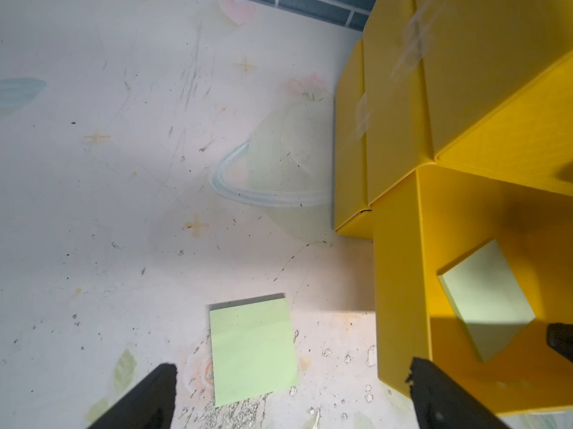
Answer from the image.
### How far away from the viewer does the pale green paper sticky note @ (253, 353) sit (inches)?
Roughly 9.3 inches.

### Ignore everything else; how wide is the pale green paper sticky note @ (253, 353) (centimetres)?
Close to 7.7 centimetres.

